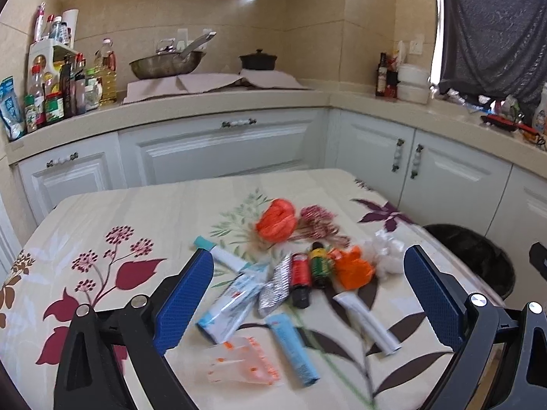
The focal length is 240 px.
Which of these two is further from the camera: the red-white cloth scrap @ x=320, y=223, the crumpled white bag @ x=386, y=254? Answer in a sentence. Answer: It would be the red-white cloth scrap.
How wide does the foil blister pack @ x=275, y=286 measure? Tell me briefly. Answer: Looks like 2.7 cm.
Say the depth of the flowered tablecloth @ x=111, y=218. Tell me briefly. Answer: Roughly 32.9 cm.
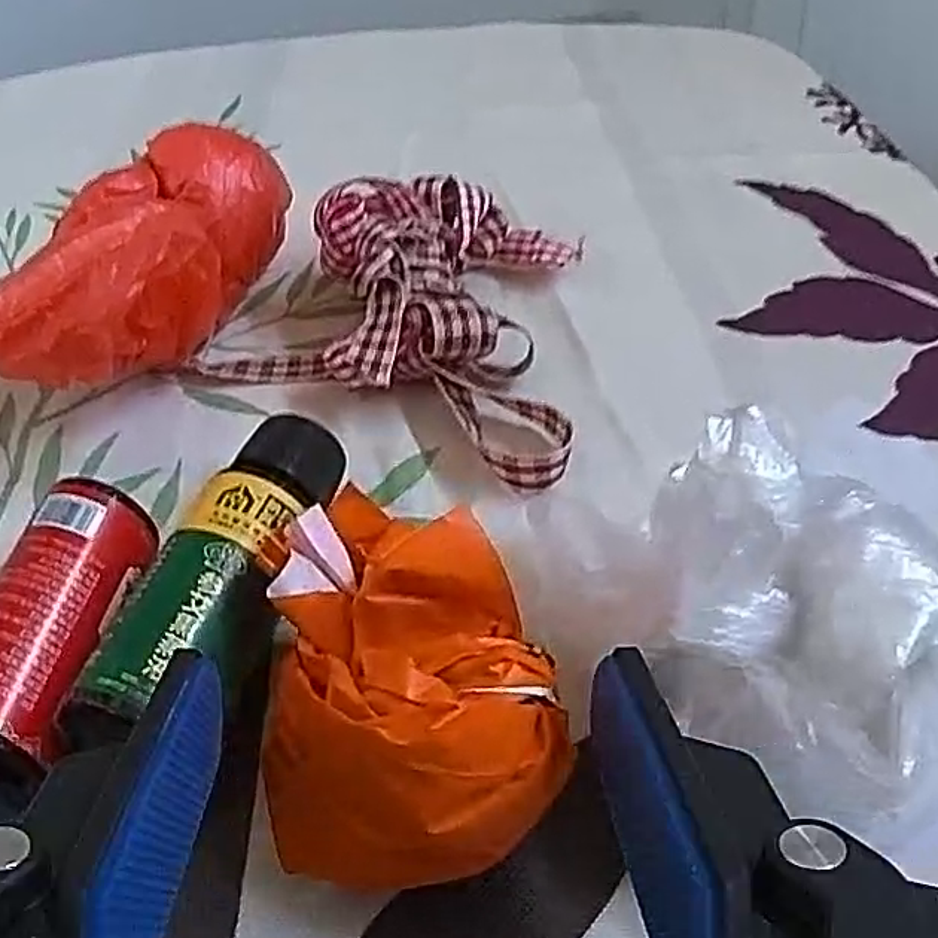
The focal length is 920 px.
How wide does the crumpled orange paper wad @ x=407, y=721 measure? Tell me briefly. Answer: Looks like 3.6 cm.
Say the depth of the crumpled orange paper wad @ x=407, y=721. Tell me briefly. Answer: Roughly 10.4 cm.
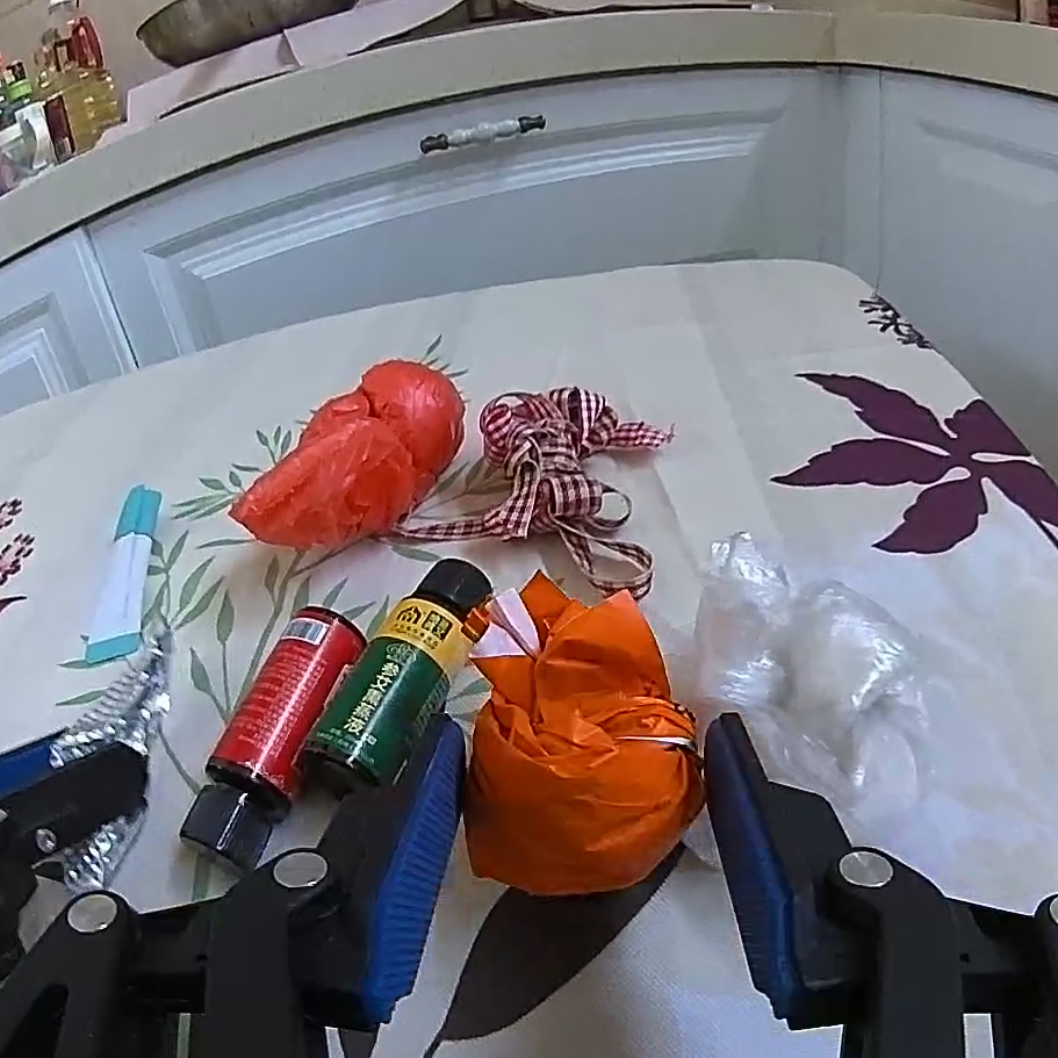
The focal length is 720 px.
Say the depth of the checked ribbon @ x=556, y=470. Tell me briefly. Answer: Roughly 22.5 cm.
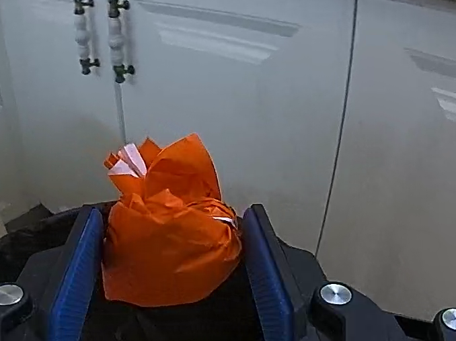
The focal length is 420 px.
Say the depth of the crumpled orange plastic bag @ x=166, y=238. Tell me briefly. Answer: Roughly 10.4 cm.
